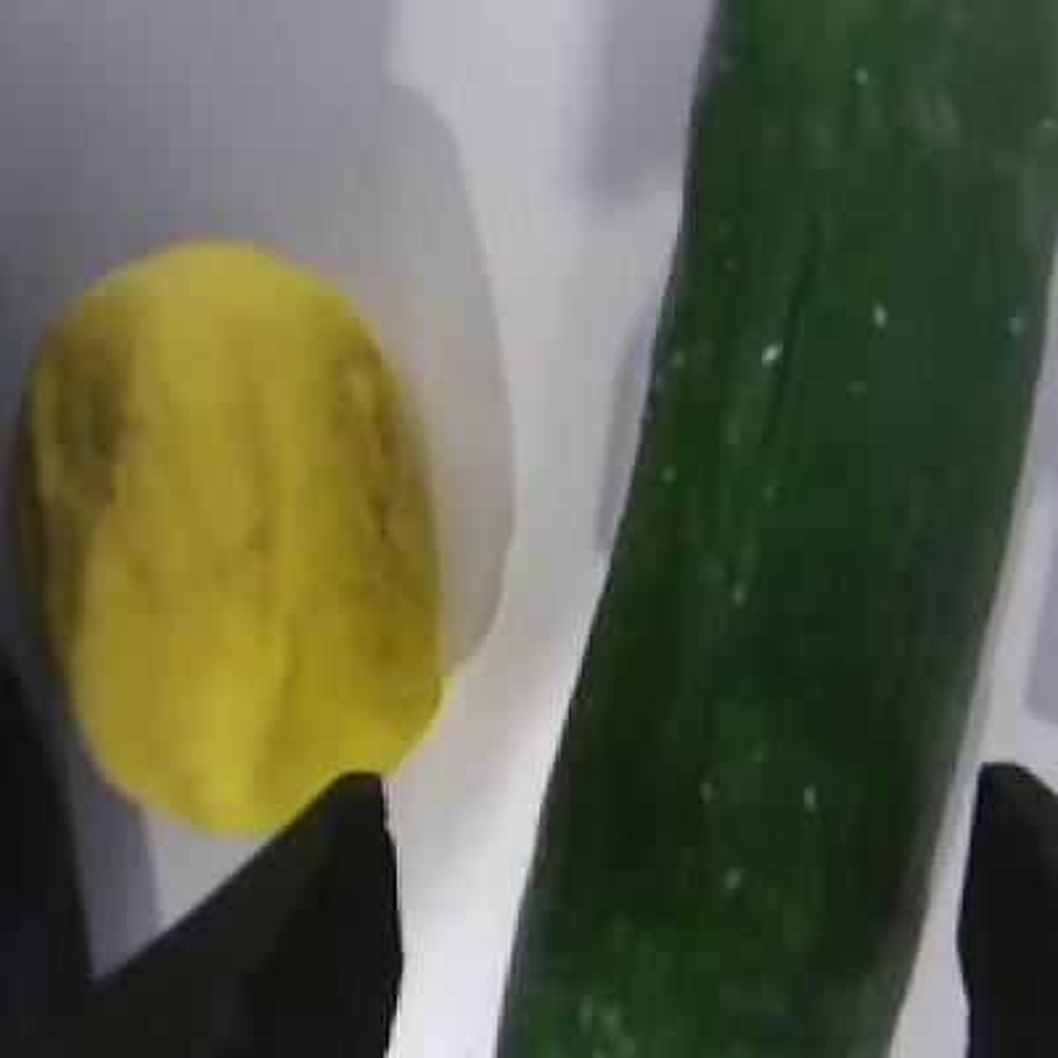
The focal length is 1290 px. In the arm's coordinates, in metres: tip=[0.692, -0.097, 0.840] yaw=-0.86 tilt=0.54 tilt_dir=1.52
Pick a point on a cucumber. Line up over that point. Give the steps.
Cucumber: pixel (667, 1006)
Where the gripper would land: (826, 754)
Offset right in the picture: about 0.004 m
Offset up in the picture: about -0.010 m
Picture right, in the arm's axes = (cos(yaw), sin(yaw)) = (cos(-0.86), sin(-0.86)) = (0.652, -0.758)
Picture up, in the arm's axes = (-sin(yaw), cos(yaw)) = (0.758, 0.652)
Move = offset right * picture right + offset up * picture up = 0.004 * (0.652, -0.758) + (-0.010) * (0.758, 0.652) = (-0.005, -0.010) m
Goal = tip + move = (0.692, -0.097) + (-0.005, -0.010) = (0.687, -0.107) m
Distance to move = sqrt((-0.005)^2 + (-0.010)^2) = 0.011 m
Lined up before the move (within 0.02 m)? 0.011 < 0.02, so yes
